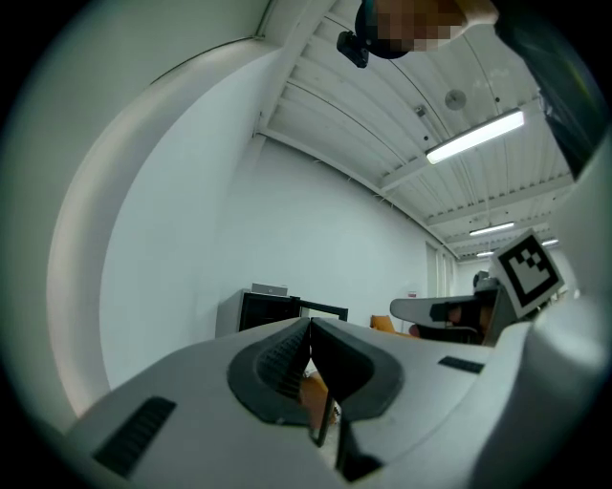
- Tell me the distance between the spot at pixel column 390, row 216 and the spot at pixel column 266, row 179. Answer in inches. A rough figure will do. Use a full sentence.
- The distance separating the spot at pixel column 390, row 216 and the spot at pixel column 266, row 179 is roughly 88 in.
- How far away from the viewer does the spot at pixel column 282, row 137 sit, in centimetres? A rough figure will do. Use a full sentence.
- The spot at pixel column 282, row 137 appears at a camera distance of 150 cm.
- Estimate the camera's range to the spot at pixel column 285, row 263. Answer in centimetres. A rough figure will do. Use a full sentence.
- The camera sees the spot at pixel column 285, row 263 at a depth of 138 cm.
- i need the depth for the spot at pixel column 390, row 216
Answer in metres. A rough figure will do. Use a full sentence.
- The z-distance from the camera to the spot at pixel column 390, row 216 is 2.45 m.
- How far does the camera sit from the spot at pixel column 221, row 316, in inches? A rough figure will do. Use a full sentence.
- The distance from the camera to the spot at pixel column 221, row 316 is 40 in.
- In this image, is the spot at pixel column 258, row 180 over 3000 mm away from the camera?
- no
